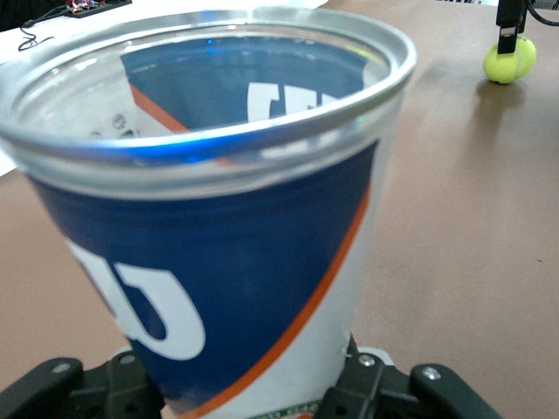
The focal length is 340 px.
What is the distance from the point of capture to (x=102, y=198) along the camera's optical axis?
0.204ft

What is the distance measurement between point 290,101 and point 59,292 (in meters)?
0.261

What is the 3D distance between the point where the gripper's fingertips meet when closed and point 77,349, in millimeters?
165

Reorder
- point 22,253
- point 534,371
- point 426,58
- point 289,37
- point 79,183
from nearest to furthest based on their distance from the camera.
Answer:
point 79,183
point 289,37
point 534,371
point 22,253
point 426,58

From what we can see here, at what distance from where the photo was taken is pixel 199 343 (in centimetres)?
8.3

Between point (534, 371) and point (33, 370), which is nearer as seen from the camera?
point (33, 370)

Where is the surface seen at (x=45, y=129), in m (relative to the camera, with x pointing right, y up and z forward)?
(-0.072, 0.025, 0.102)

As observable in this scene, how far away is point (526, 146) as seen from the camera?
41.3 centimetres

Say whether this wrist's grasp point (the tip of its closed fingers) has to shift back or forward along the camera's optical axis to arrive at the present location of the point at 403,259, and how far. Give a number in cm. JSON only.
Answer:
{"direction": "forward", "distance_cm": 13.2}

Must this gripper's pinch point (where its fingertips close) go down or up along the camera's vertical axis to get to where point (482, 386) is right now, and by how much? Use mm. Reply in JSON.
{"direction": "down", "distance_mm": 51}

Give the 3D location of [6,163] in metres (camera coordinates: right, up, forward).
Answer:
(-0.346, 0.062, 0.421)

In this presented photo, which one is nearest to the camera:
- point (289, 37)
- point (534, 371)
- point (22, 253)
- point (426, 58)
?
point (289, 37)

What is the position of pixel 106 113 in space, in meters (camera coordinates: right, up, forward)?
(-0.063, 0.036, 0.121)

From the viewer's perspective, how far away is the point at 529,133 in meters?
0.434

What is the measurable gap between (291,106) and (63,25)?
3.732 feet

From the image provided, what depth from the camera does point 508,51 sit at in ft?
1.656

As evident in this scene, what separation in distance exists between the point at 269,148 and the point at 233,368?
0.060 metres

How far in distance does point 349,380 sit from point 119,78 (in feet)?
0.427

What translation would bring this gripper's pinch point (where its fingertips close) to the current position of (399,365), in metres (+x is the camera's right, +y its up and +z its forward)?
(0.091, -0.042, 0.067)

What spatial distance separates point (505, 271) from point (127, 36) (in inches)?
12.33

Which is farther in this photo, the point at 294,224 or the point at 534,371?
the point at 534,371

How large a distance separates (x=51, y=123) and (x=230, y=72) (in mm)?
69

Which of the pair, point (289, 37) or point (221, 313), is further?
point (289, 37)

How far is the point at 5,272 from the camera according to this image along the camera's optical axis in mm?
297

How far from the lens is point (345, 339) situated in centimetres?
11.0

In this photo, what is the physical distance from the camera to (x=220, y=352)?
85 mm

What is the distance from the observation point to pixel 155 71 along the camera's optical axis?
0.131 metres
